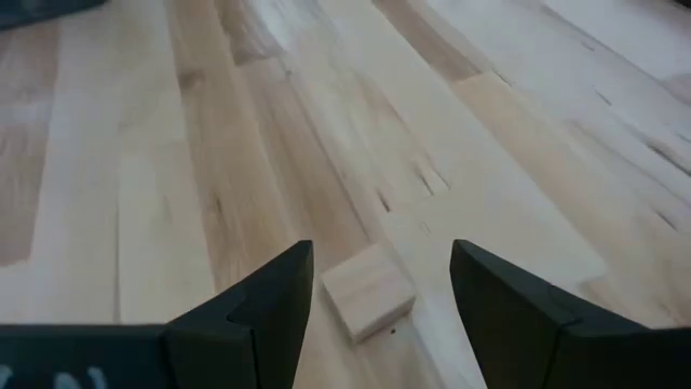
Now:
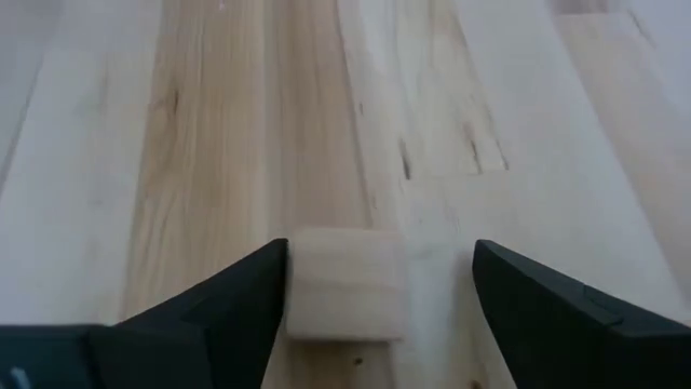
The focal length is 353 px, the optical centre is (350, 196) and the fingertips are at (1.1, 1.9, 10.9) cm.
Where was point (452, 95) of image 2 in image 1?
[401, 150]
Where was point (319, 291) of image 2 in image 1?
[353, 300]
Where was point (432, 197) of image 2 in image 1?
[408, 219]
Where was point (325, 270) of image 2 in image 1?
[351, 286]
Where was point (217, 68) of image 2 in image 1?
[240, 175]
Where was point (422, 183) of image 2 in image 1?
[399, 211]
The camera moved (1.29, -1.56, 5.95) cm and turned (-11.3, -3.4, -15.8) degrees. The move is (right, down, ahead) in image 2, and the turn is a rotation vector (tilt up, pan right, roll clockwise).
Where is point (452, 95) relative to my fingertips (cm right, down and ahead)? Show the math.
Match in image 1: (401, 150)
Lens distortion: small
With the camera's turn undone = (401, 150) rotated by (11.3, 3.4, 15.8) degrees = (446, 96)
Shift in x = 446 − 452 = -6 px, too small to triangulate
Estimated depth ≈ 14.4 cm
Right of the camera = (x − centre x) × depth / focal length = (452 − 350) × 14.4 / 353 = 4.2 cm
Down from the camera = (y − centre y) × depth / focal length = (95 − 196) × 14.4 / 353 = -4.1 cm
Offset = (right, down, depth) − fingertips = (4.2, -4.1, 14.4) − (1.1, 1.9, 10.9) = (3.1, -6.0, 3.5) cm
Would the fingertips close on that exact spot? no
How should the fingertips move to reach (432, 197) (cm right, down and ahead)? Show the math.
Match in image 1: (408, 219)
Lens distortion: small
With the camera's turn undone = (408, 219) rotated by (11.3, 3.4, 15.8) degrees = (431, 168)
Shift in y = 168 − 197 = -29 px
Pixels from centre = 168 − 196 = -28 px
Depth = (focal length × move down − pixels from centre × move ahead) / shift = (353 × (-1.56) − (-28) × 5.95) / (-29) = (-550.68 − (-166.6)) / (-29) = -384.08 / (-29) = 13.2 cm
Right of the camera = (x − centre x) × depth / focal length = (432 − 350) × 13.2 / 353 = 3.1 cm
Down from the camera = (y − centre y) × depth / focal length = (197 − 196) × 13.2 / 353 = 0.0 cm
Offset = (right, down, depth) − fingertips = (3.1, 0.0, 13.2) − (1.1, 1.9, 10.9) = (2.0, -1.9, 2.3) cm
Would the fingertips close on that exact spot? no
